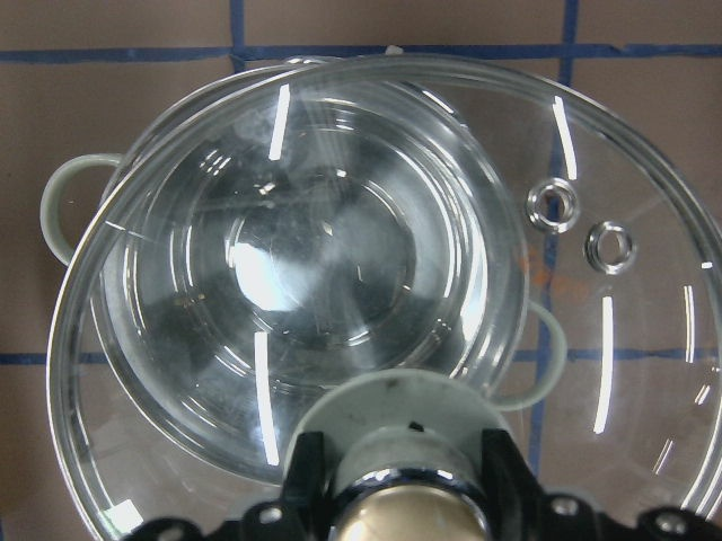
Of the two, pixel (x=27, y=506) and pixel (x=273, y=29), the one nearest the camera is pixel (x=273, y=29).
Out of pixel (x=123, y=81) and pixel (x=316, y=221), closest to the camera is pixel (x=316, y=221).
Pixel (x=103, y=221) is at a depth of 18.4 centimeters.
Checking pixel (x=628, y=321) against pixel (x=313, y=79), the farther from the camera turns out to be pixel (x=628, y=321).
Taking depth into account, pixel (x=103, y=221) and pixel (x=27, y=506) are 42.7 centimeters apart.
